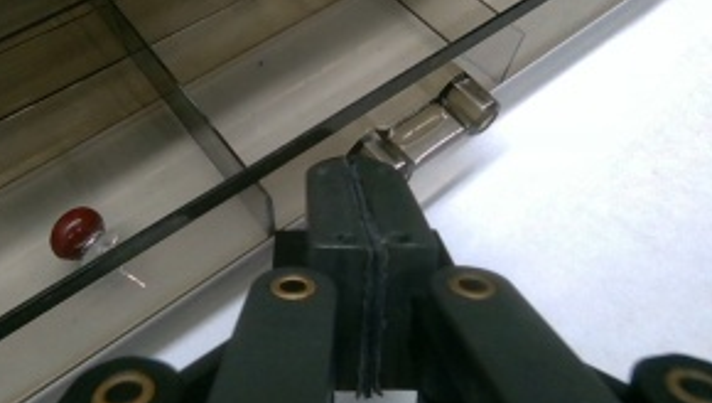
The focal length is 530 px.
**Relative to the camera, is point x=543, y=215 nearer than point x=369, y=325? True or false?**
False.

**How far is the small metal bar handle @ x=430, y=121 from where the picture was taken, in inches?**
Approximately 4.4 inches.

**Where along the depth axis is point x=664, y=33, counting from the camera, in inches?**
Approximately 6.4 inches.

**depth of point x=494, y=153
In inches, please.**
Approximately 5.4 inches.

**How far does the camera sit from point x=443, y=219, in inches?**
Approximately 4.9 inches.

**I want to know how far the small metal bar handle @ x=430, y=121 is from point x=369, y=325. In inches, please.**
Approximately 2.1 inches.

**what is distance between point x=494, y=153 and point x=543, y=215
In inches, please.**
Approximately 0.7 inches.

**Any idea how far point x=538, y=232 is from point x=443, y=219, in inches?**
Approximately 0.9 inches.

